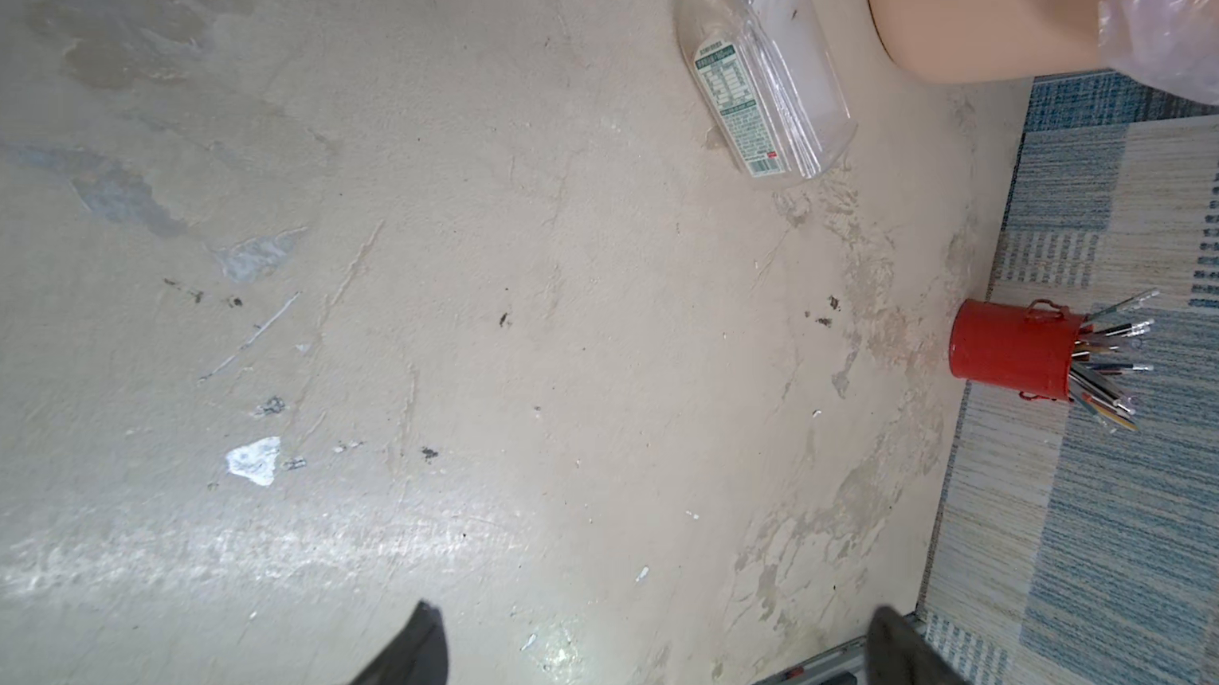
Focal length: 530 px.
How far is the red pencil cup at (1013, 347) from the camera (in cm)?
55.0
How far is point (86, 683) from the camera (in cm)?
17.6
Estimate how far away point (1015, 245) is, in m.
0.726
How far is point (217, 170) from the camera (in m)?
0.179
